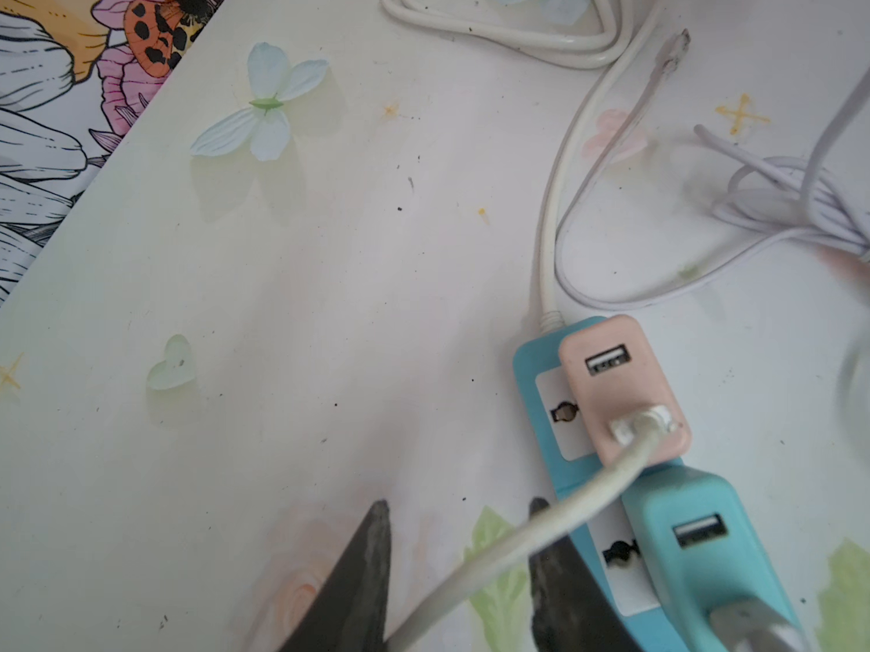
[request] How far forward along the gripper's pointing direction does the blue power strip sit relative to the gripper's fingertips (centimeters)? Round it. Answer in a sentence.
[reply] The approach-axis offset between the TCP and the blue power strip is 7cm.
[request] How far forward along the gripper's pointing direction does the pink USB adapter seen at column 620, row 389 sit relative to the gripper's fingertips (centimeters)? Round it. Answer in a sentence.
[reply] The approach-axis offset between the TCP and the pink USB adapter seen at column 620, row 389 is 3cm.
[request] Determine how far the end effector tips are from the teal adapter seen at column 696, row 545. Answer in centimeters. Round it. Answer in a sentence.
[reply] Distance from the claw tips to the teal adapter seen at column 696, row 545 is estimated at 6cm.
[request] To point the jaws dead-on at the pink USB adapter seen at column 620, row 389, how much should they move horizontally and vertically in the end effector's frame (centimeters)? Round it. Answer in a sentence.
[reply] For the TCP to aim directly at the pink USB adapter seen at column 620, row 389, the required in-plane correction is 5cm to the right and 1cm up.
[request] Which way is the blue power strip, left or right of the gripper jaws? Answer in a sentence.
[reply] The side of the gripper that the blue power strip is on is the right.
